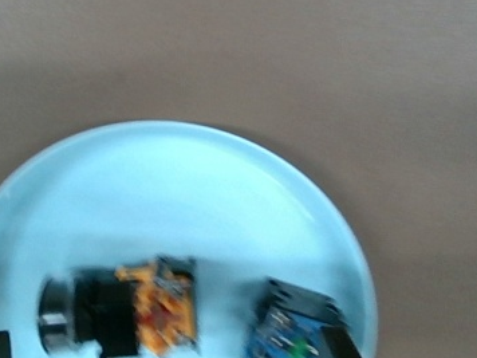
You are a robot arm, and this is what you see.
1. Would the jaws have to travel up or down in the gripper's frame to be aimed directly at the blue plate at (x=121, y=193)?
up
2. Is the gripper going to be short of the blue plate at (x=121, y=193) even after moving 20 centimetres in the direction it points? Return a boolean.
false
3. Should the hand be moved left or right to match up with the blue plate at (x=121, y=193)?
left
